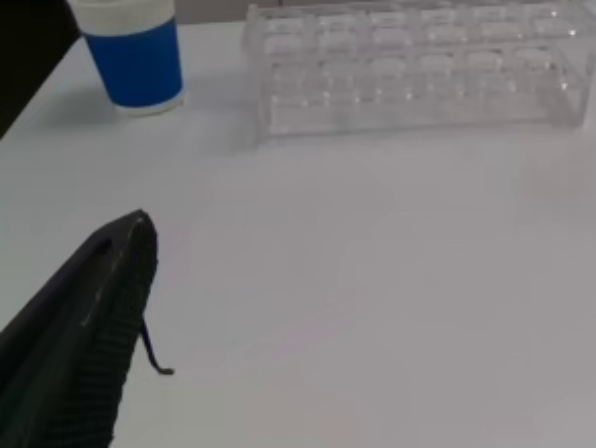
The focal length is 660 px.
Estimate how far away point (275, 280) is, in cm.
36.4
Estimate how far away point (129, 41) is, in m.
0.474
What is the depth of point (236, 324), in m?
0.341
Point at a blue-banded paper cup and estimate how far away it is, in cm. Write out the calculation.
Pixel: (127, 19)
Endpoints: (94, 57), (176, 31)
Span in the image = sqrt((176 - 94)^2 + (57 - 31)^2) = 86 px
Physical span ≈ 6.3 cm
Depth = focal length * physical span / span in the image = 660 * 6.3 / 86 = 48.3 cm
